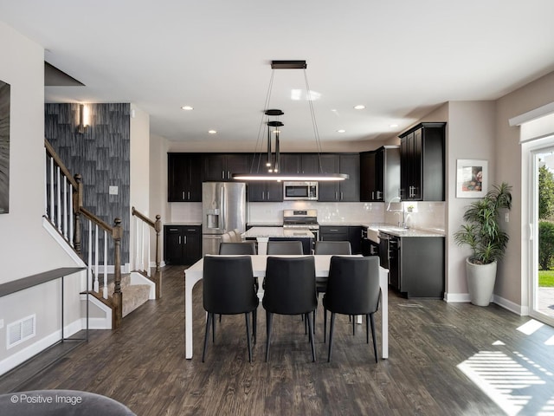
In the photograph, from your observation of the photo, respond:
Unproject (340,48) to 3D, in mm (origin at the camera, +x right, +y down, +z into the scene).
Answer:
(570, -1432, 3479)

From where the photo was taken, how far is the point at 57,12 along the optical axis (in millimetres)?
2857

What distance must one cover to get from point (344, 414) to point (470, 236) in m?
3.53

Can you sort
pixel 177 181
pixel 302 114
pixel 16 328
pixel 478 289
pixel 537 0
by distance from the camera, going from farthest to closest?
pixel 177 181 > pixel 302 114 > pixel 478 289 > pixel 16 328 > pixel 537 0

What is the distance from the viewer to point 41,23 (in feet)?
9.98

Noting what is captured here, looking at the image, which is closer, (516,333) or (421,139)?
(516,333)

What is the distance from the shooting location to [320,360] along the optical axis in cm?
327

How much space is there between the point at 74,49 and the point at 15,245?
1815mm

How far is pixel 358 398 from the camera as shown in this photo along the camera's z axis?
2.62 m

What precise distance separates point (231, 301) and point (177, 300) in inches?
96.2

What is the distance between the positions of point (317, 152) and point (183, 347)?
5843mm

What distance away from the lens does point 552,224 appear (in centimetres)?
435

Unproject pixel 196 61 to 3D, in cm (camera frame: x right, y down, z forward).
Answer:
(-79, -143, 379)

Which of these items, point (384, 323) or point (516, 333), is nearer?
point (384, 323)

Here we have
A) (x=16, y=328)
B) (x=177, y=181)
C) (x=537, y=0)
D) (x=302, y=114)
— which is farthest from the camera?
(x=177, y=181)

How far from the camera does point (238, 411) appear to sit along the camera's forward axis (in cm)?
245

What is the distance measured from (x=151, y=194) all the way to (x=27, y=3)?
5471 millimetres

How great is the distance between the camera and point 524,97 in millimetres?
4535

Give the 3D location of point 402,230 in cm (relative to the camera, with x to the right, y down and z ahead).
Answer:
(201, 37, 620)

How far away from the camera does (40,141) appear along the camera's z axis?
139 inches

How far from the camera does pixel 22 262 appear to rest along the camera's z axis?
324 cm

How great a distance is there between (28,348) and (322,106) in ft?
14.4
